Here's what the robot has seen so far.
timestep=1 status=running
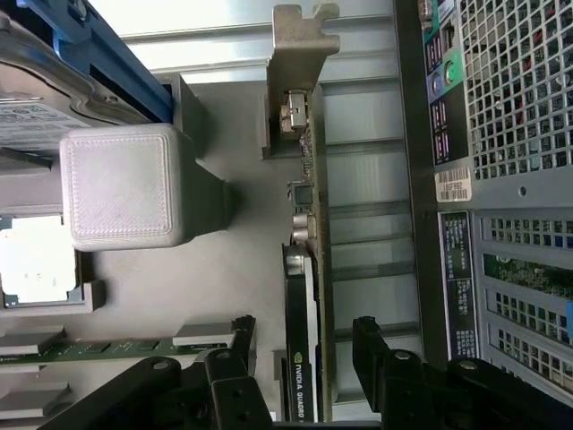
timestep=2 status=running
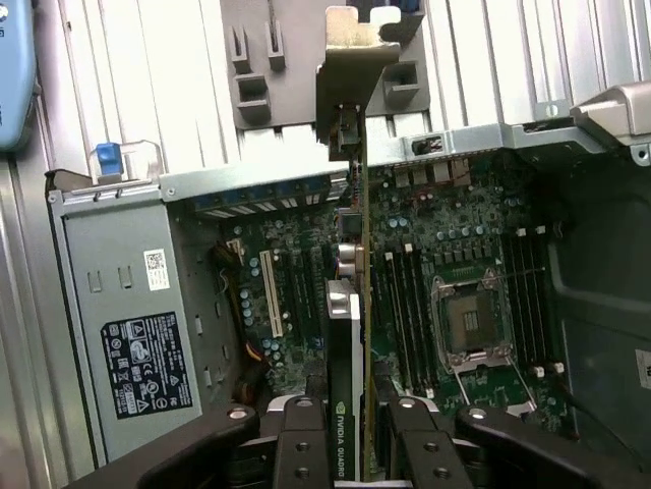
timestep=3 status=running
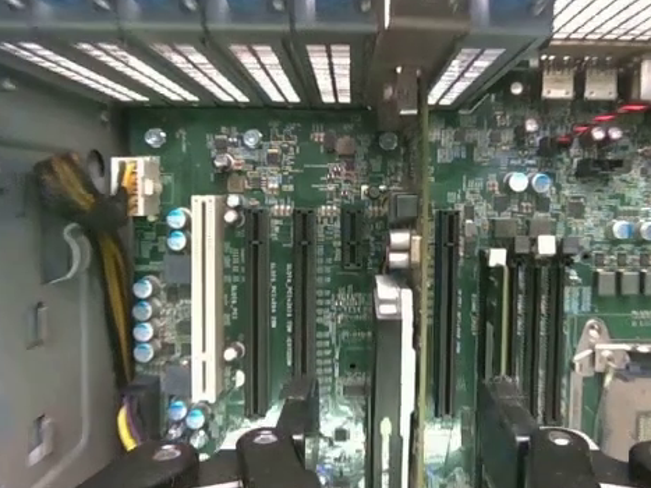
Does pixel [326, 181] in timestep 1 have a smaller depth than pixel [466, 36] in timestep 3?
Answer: No
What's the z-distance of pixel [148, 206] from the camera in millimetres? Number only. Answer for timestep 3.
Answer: 227
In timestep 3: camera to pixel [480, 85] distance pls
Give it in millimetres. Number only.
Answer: 184
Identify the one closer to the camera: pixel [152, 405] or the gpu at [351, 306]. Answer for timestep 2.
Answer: gpu at [351, 306]
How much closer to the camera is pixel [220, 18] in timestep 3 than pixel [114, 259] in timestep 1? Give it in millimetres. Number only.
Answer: 91
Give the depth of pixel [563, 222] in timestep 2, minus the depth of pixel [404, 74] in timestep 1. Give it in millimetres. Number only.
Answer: 180
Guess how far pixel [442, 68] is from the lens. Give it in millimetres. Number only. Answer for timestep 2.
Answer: 431
